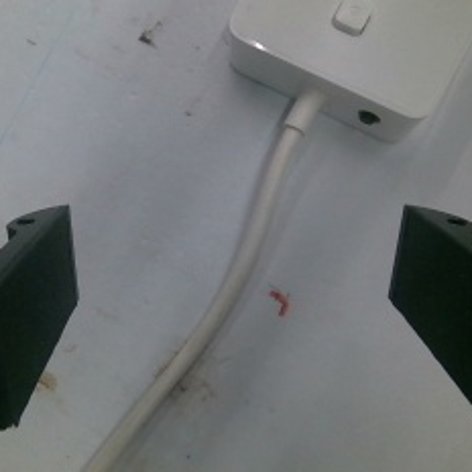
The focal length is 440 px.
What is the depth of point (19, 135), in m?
0.21
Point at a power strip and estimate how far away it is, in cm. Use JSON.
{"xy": [367, 41], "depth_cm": 16.7}
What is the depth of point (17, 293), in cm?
8.0
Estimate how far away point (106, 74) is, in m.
0.21
